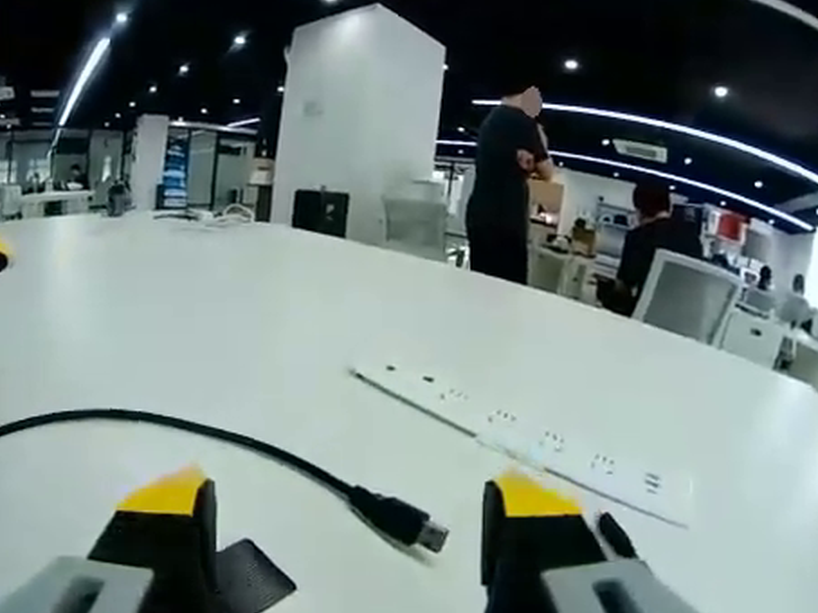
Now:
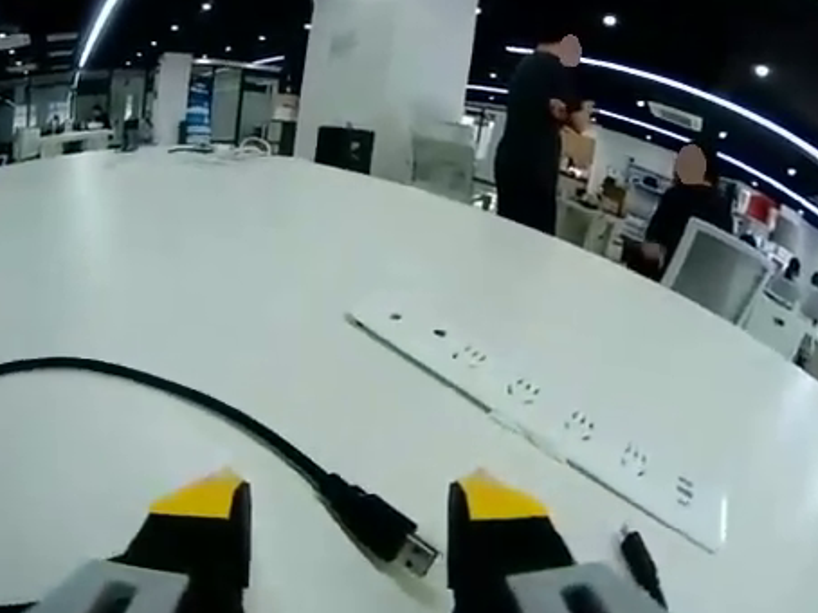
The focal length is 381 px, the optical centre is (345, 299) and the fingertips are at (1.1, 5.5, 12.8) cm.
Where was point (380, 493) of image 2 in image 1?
[396, 495]
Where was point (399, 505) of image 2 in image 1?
[412, 502]
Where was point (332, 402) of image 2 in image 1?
[345, 437]
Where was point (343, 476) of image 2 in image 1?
[365, 487]
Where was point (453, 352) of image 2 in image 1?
[440, 394]
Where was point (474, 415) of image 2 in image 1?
[462, 440]
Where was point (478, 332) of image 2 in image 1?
[461, 376]
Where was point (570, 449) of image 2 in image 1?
[545, 460]
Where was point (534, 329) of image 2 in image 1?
[510, 369]
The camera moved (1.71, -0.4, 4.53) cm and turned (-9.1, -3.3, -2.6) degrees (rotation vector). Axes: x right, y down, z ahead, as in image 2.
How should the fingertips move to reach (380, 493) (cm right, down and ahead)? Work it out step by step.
Match in image 1: (396, 495)
Lens distortion: too large to triangulate
Depth ≈ 13.9 cm
Right of the camera ≈ 1.4 cm
Down from the camera ≈ 7.8 cm
From the fingertips = (right, down, depth) - fingertips = (1.4, 7.8, 13.9) - (1.1, 5.5, 12.8) = (0.3, 2.3, 1.1) cm
Between the fingers? no
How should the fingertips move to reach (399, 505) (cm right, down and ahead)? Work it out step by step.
Match in image 1: (412, 502)
Lens distortion: too large to triangulate
Depth ≈ 13.5 cm
Right of the camera ≈ 2.1 cm
Down from the camera ≈ 8.2 cm
From the fingertips = (right, down, depth) - fingertips = (2.1, 8.2, 13.5) - (1.1, 5.5, 12.8) = (1.0, 2.7, 0.7) cm
Between the fingers? no
